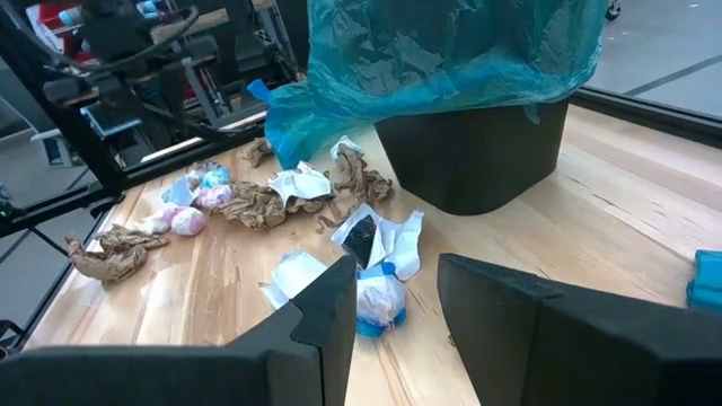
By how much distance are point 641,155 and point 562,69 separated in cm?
17.7

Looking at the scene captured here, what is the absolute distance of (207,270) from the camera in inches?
16.30

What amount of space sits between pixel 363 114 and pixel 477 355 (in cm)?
24.6

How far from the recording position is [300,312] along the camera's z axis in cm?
6.8

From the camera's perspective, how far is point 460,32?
0.245 m

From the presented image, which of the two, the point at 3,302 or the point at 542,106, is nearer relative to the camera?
the point at 542,106

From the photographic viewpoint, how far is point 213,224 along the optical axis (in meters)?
0.496

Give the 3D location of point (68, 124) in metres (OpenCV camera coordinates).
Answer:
(-0.517, -0.142, 0.633)

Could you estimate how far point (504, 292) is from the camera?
0.232ft

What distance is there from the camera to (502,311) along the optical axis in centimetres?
6.9

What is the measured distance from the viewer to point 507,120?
29.9cm

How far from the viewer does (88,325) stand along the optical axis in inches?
15.40

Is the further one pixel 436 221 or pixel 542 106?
pixel 436 221

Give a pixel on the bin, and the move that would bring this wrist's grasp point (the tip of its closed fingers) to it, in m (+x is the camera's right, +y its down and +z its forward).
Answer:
(474,148), offset (0.084, -0.067, 0.198)

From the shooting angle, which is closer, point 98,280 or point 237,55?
point 98,280

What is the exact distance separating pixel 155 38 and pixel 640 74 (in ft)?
10.101

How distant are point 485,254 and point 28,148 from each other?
505.5cm

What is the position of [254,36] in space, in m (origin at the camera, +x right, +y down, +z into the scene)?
(-0.195, -0.304, 0.654)
